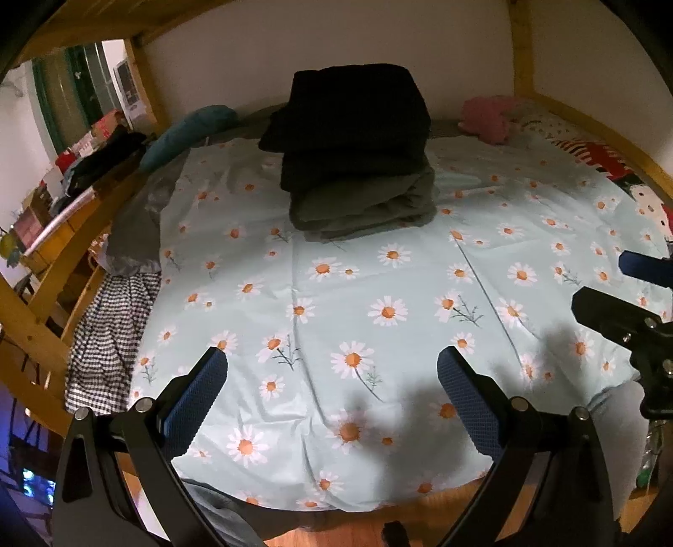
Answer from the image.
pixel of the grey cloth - x=135, y=227
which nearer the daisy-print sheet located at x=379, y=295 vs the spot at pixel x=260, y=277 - the daisy-print sheet located at x=379, y=295
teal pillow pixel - x=189, y=131
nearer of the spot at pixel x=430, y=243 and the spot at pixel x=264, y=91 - the spot at pixel x=430, y=243
